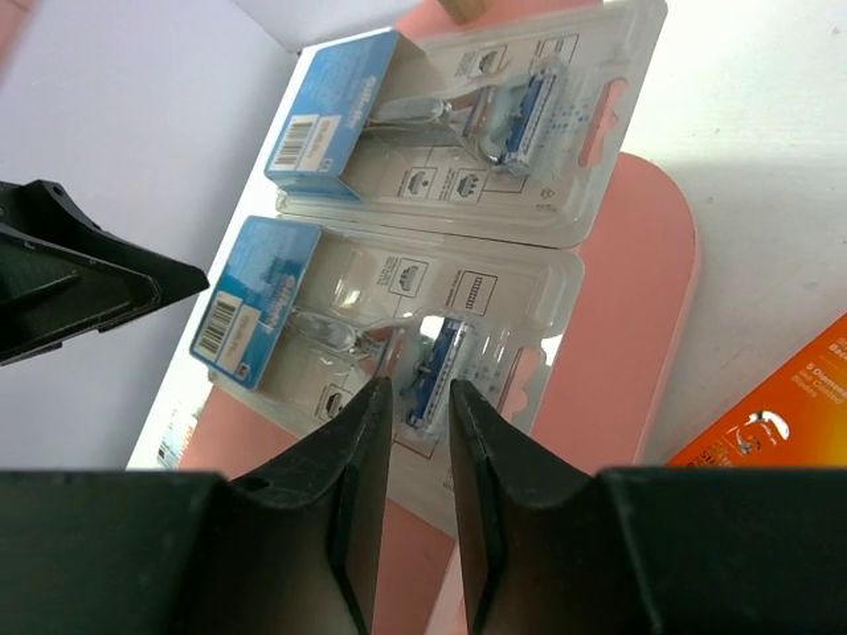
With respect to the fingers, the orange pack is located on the right.
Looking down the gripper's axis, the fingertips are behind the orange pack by 5 cm.
